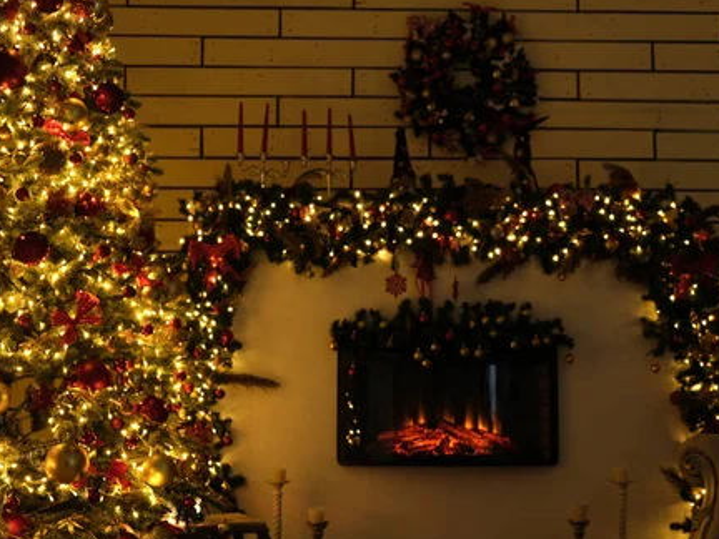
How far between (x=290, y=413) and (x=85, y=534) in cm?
184

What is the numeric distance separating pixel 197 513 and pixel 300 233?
1.48 meters

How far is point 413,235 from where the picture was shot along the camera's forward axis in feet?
21.5

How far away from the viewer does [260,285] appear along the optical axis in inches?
260

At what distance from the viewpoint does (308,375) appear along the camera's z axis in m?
6.59

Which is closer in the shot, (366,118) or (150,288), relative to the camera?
(150,288)

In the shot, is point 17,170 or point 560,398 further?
point 560,398

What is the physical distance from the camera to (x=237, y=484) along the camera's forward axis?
21.1 feet

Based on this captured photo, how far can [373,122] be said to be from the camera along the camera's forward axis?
292 inches

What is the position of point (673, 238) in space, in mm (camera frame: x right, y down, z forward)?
(1570, -154, 6585)

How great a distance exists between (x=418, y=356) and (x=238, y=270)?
0.99 meters

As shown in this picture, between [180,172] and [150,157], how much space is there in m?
1.56

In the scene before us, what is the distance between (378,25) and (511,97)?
86 centimetres

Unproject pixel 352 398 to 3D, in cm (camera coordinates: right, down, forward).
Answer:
(-4, 64, 651)

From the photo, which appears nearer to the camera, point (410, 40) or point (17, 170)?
point (17, 170)

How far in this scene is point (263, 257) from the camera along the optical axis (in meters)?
6.62

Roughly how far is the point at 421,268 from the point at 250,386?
1030 mm

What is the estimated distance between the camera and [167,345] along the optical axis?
5.54 metres

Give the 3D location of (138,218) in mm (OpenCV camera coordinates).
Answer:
(-916, -211, 5510)

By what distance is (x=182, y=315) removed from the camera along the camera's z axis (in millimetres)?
5851

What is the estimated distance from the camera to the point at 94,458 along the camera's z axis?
502 cm
